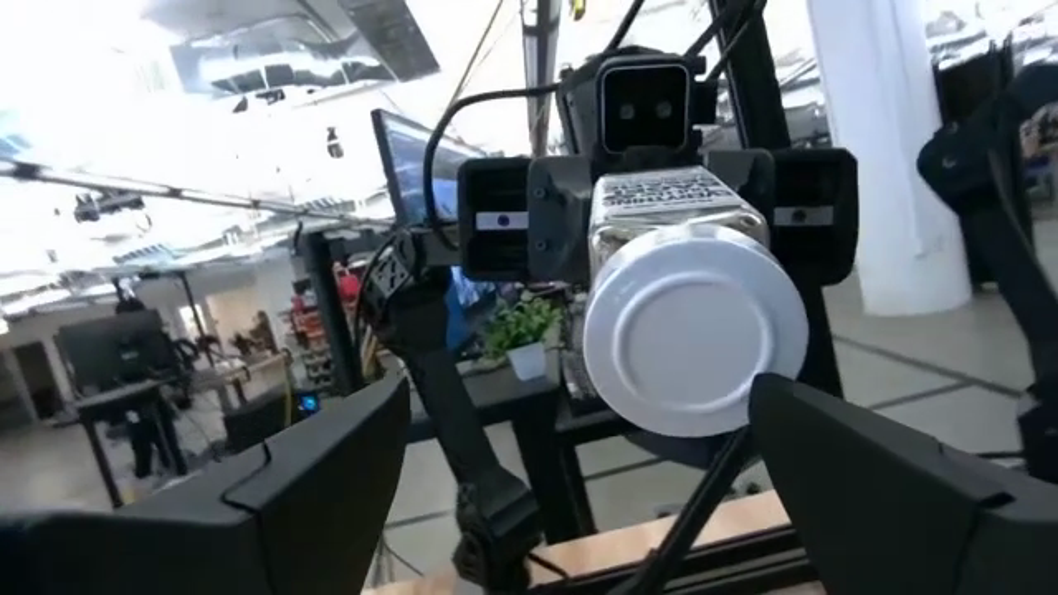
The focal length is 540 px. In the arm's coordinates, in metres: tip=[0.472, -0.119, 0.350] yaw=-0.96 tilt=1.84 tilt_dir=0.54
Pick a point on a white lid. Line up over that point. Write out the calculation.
White lid: at (695, 337)
Where the gripper would land: (583, 395)
Gap right in the image ≈ 0.023 m
Gap up in the image ≈ -0.005 m (as if seen from straight overhead; perspective puts the point's pixel above the landing spot)
Image right, in the arm's axes = (cos(yaw), sin(yaw)) = (cos(-0.96), sin(-0.96)) = (0.574, -0.819)
Image up, in the arm's axes = (-sin(yaw), cos(yaw)) = (0.819, 0.574)
Move = gap right × image right + gap up × image up = 0.023 × (0.574, -0.819) + (-0.005) × (0.819, 0.574) = (0.009, -0.022) m
Goal = tip + move = (0.472, -0.119) + (0.009, -0.022) = (0.481, -0.141) m
Distance to move = √(0.009² + (-0.022)²) = 0.024 m
Already lined up (within 0.02 m)? 0.024 ≥ 0.02, so no
